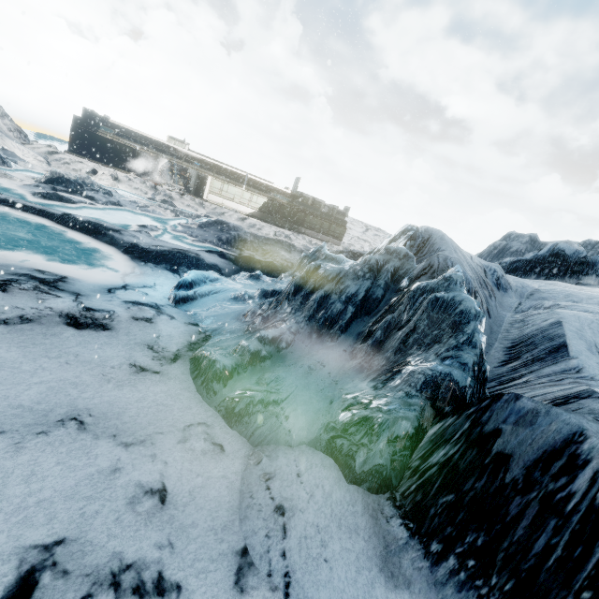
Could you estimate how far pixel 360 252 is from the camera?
29.5 meters

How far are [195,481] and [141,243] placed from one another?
40.7ft

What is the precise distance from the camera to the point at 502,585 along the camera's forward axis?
11.1ft

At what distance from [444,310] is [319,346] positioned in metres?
2.73

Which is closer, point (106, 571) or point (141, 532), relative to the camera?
point (106, 571)

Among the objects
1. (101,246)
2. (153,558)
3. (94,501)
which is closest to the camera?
(153,558)

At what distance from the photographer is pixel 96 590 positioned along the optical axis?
305 cm

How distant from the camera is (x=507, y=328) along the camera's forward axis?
25.9 ft

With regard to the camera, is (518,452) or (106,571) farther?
(518,452)

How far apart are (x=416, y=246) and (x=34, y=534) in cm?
946

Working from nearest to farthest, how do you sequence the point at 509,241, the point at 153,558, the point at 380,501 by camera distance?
1. the point at 153,558
2. the point at 380,501
3. the point at 509,241

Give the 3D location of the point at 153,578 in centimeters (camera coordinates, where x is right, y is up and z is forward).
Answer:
(-161, -309, 331)

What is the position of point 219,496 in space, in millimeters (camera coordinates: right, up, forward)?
(-1209, -2976, 4523)

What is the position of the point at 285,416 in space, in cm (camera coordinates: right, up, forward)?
(-26, -223, 569)

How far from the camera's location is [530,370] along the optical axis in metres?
5.78

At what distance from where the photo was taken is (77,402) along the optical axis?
5203 mm

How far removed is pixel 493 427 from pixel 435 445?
91 centimetres

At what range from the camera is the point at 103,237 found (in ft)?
44.9

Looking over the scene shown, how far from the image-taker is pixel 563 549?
10.3 feet

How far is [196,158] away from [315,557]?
40.1 metres

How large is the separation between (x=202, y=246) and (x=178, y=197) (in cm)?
1540

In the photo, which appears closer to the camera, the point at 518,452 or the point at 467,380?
the point at 518,452

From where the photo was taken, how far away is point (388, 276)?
25.2 ft
